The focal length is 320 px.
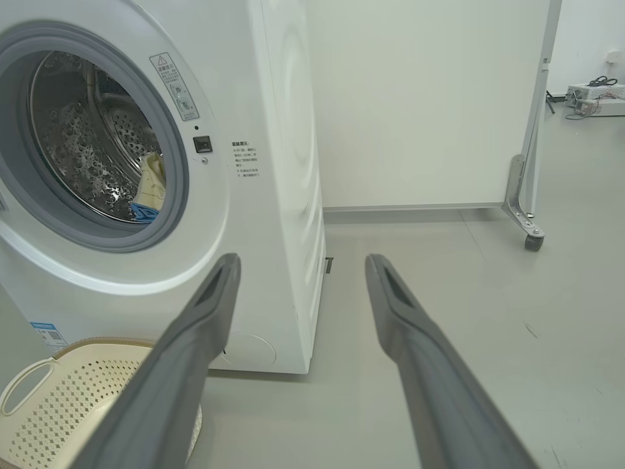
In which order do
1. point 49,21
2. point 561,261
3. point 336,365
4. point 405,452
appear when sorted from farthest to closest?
point 561,261, point 336,365, point 405,452, point 49,21

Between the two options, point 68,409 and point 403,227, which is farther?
point 403,227

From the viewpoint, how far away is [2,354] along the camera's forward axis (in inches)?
27.23

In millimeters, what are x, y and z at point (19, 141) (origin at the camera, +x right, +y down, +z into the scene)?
(-463, -150, 472)

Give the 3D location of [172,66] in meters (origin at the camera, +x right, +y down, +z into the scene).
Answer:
(-0.159, -0.190, 0.364)

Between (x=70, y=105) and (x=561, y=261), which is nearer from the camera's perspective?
(x=70, y=105)

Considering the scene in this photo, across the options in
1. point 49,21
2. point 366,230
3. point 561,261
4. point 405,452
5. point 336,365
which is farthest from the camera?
point 366,230

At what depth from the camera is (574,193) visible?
4.038ft

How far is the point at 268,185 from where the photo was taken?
1.332 feet

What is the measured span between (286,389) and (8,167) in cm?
58.6

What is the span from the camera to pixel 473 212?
3.795ft

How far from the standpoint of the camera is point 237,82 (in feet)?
1.17

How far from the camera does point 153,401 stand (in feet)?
0.19

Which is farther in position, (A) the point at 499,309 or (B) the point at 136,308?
(A) the point at 499,309

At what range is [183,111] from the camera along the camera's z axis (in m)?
0.39

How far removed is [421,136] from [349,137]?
0.20 m

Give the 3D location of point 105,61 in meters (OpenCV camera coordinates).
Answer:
(-0.241, -0.203, 0.366)

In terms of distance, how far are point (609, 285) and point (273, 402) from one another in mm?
817

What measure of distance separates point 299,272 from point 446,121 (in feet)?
2.27

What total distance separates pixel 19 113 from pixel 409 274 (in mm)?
873

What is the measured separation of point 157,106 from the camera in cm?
38.6

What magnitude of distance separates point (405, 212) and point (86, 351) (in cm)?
105.5

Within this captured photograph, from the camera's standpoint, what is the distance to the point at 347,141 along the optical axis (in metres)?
0.98
